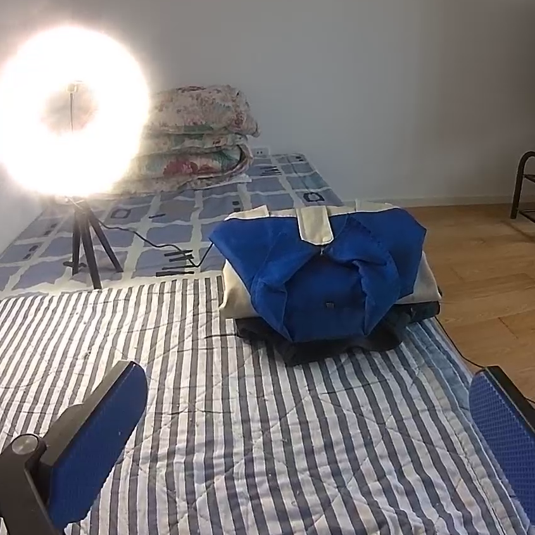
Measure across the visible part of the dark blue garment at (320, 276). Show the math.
Physical span ~ 25.2 cm
Opposite edges: (243, 281), (417, 271)
Span in the image = sqrt((417 - 243)**2 + (281 - 271)**2) = 174 px
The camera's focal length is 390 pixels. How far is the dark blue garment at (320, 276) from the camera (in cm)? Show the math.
Depth = focal length * physical span / span in the image = 390 * 25.2 / 174 = 56.5 cm
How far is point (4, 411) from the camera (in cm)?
39.5
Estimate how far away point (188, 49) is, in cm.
147.3
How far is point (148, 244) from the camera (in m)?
0.87
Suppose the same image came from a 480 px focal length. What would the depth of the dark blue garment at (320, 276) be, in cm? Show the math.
Depth = focal length * physical span / span in the image = 480 * 25.2 / 174 = 69.5 cm
